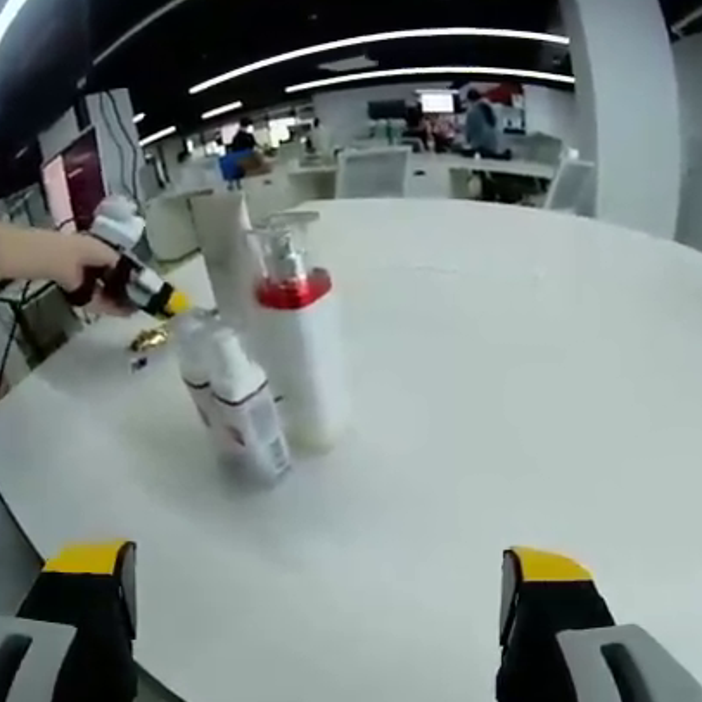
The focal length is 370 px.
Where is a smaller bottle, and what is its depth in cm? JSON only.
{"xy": [256, 452], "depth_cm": 22.9}
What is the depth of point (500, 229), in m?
0.654
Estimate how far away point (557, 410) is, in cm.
25.2
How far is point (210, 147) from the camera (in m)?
4.547
